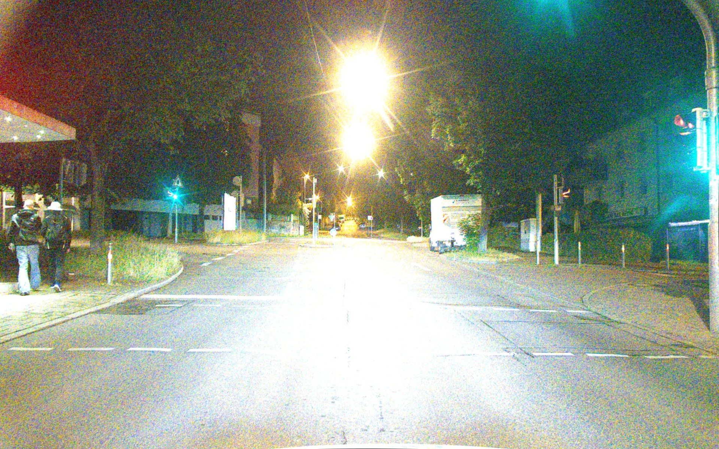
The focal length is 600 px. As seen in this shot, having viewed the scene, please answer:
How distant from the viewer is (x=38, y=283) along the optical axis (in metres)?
12.0

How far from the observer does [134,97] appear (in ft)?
58.2

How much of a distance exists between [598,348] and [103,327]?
274 inches

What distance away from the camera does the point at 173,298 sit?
40.7 feet

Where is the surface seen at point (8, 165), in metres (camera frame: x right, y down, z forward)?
(-14.32, -2.12, 24.26)

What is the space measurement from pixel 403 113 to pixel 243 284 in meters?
30.1

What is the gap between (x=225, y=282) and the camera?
51.3 ft

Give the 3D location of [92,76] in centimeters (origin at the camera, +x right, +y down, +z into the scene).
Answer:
(-705, -357, 1562)

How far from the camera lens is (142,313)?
34.5 ft

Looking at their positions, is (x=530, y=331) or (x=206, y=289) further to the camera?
(x=206, y=289)

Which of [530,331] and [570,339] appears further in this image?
[530,331]

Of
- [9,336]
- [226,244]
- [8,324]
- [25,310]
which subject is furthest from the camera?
[226,244]

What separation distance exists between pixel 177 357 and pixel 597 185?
1735 inches

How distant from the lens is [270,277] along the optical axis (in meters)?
17.0

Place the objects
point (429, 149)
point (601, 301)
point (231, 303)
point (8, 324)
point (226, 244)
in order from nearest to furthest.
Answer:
point (8, 324)
point (231, 303)
point (601, 301)
point (226, 244)
point (429, 149)

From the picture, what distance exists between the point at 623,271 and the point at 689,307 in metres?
8.92

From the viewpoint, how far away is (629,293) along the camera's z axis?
1342 centimetres

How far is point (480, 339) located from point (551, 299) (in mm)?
5507

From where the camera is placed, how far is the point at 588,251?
28002 mm

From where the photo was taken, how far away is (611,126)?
43.7 metres

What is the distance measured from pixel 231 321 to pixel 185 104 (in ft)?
43.9

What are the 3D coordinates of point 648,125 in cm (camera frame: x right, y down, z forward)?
(1782, -571, 3802)

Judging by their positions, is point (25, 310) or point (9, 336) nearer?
point (9, 336)
